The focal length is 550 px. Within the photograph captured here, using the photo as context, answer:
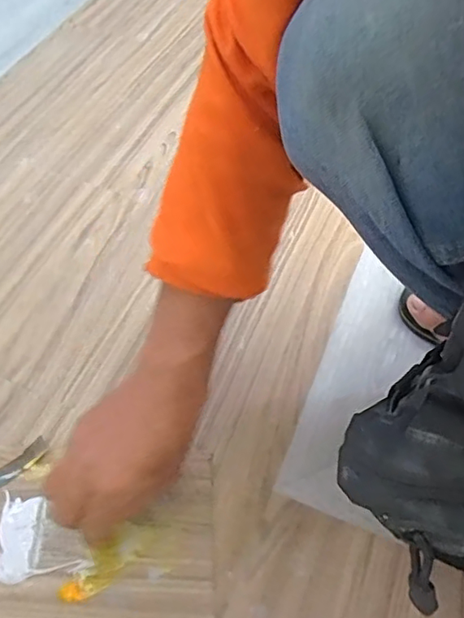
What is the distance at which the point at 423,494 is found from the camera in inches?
8.34

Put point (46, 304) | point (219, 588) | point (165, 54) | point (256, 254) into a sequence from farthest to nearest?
point (165, 54), point (46, 304), point (219, 588), point (256, 254)

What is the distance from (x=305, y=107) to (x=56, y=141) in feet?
1.999

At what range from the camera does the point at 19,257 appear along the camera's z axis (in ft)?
2.090

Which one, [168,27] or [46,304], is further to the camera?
[168,27]

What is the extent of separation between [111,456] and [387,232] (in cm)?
24.5

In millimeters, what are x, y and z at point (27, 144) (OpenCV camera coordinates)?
(-280, -227, 745)

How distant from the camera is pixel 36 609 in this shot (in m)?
0.435

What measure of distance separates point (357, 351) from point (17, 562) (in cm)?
35.6

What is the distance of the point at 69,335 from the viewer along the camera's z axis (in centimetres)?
57.7

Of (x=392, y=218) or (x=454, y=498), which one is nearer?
(x=454, y=498)

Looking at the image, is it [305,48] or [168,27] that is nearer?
[305,48]

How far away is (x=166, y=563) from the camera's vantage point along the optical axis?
0.451 m

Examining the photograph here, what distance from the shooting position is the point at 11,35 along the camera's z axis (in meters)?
0.904

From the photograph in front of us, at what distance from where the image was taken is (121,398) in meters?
0.397

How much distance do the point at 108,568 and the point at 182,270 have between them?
257 mm

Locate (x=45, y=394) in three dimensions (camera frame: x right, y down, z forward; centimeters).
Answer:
(-18.3, 8.2, 54.3)

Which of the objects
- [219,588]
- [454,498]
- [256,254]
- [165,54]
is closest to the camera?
[454,498]

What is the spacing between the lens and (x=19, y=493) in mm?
484

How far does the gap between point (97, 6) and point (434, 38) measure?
37.00 inches

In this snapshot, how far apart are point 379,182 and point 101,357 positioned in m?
0.404

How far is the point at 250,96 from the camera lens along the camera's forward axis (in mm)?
320

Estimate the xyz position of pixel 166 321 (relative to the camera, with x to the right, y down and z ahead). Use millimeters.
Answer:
(-47, 8, 398)
